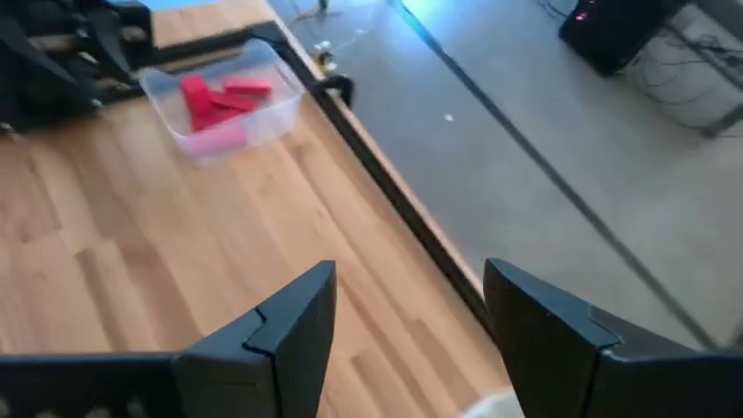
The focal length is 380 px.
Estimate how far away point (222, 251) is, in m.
0.511
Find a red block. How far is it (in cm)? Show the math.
Pixel: (238, 86)
Edge pixels: (223, 85), (270, 88)
Size in the image = sqrt((270 - 223)^2 + (88 - 85)^2) = 47 px
Physical size ≈ 7.6 cm
Depth = focal length * physical size / size in the image = 380 * 7.6 / 47 = 61.4 cm
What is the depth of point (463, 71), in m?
2.202
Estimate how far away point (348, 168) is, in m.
0.622
